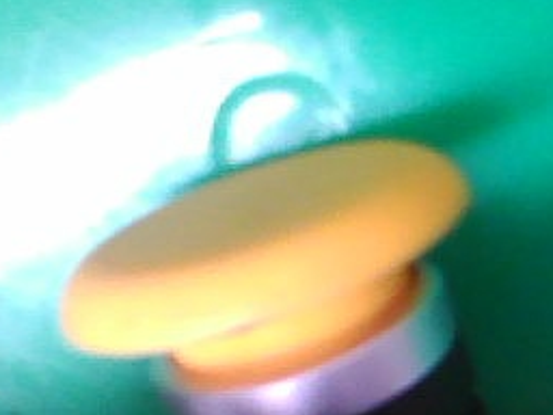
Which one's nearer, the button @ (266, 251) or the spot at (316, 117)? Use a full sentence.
Out of the button @ (266, 251) and the spot at (316, 117), closest to the camera is the button @ (266, 251).
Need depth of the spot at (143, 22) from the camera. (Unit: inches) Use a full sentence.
The camera sees the spot at (143, 22) at a depth of 4.4 inches.
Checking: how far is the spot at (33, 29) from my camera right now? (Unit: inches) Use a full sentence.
The spot at (33, 29) is at a depth of 4.4 inches.
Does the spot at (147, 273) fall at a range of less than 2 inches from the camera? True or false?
False.
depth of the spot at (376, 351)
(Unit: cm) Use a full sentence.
Measured from the camera, the spot at (376, 351) is 9.2 centimetres away.
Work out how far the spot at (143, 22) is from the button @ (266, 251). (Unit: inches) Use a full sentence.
As the crow flies, the spot at (143, 22) to the button @ (266, 251) is 1.4 inches.
